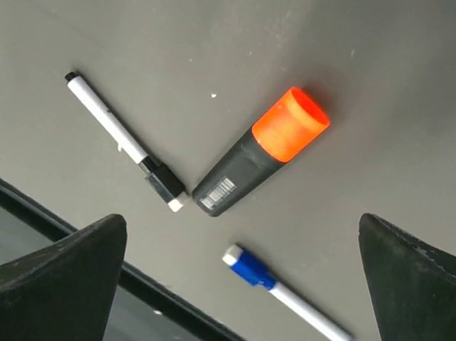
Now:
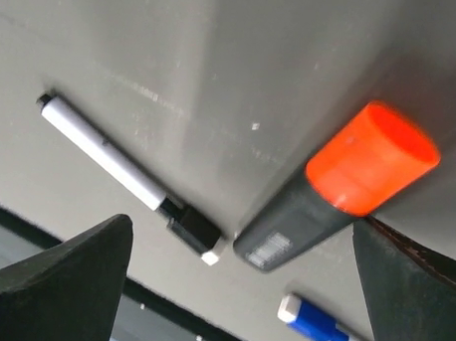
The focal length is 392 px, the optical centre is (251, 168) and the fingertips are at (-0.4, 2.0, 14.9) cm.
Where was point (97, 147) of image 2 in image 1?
[102, 113]
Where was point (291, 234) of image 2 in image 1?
[235, 179]
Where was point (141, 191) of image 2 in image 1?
[130, 148]
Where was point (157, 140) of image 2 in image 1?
[146, 111]
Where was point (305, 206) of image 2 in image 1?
[248, 153]
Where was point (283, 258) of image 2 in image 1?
[228, 200]
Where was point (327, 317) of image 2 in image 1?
[261, 265]
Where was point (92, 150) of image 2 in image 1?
[98, 115]
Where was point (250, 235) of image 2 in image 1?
[206, 183]
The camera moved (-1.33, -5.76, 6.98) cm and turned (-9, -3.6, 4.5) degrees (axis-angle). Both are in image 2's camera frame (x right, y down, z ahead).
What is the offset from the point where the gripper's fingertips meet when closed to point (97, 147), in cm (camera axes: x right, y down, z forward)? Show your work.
Match in image 1: (102, 113)
Lens distortion: small
With the camera's turn undone = (102, 113) rotated by (9, 3.6, -4.5) degrees = (119, 62)
Disparity in y = 62 − 147 = -85 px
Pixels from centre = 62 − 168 = -106 px
Depth = (focal length × move down − pixels from centre × move ahead) / disparity = (392 × (-5.76) − (-106) × 6.98) / (-85) = (-2257.92 − (-739.88)) / (-85) = -1518.04 / (-85) = 17.9 cm
Right of the camera = (x − centre x) × depth / focal length = (97 − 251) × 17.9 / 392 = -7.0 cm
Down from the camera = (y − centre y) × depth / focal length = (147 − 168) × 17.9 / 392 = -1.0 cm
From the fingertips = (right, down, depth) − fingertips = (-7.0, -1.0, 17.9) − (-0.4, 2.0, 14.9) = (-6.6, -3.0, 3.0) cm
Would closing now pinch that exact spot? no
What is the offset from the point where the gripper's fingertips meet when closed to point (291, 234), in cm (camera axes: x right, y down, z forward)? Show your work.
Match in image 1: (235, 179)
Lens distortion: small
With the camera's turn undone = (235, 179) rotated by (9, 3.6, -4.5) degrees = (258, 117)
Disparity in y = 117 − 234 = -117 px
Pixels from centre = 117 − 168 = -51 px
Depth = (focal length × move down − pixels from centre × move ahead) / disparity = (392 × (-5.76) − (-51) × 6.98) / (-117) = (-2257.92 − (-355.98)) / (-117) = -1901.94 / (-117) = 16.3 cm
Right of the camera = (x − centre x) × depth / focal length = (291 − 251) × 16.3 / 392 = 1.7 cm
Down from the camera = (y − centre y) × depth / focal length = (234 − 168) × 16.3 / 392 = 2.7 cm
From the fingertips = (right, down, depth) − fingertips = (1.7, 2.7, 16.3) − (-0.4, 2.0, 14.9) = (2.1, 0.7, 1.4) cm
Would closing now pinch that exact spot? maybe
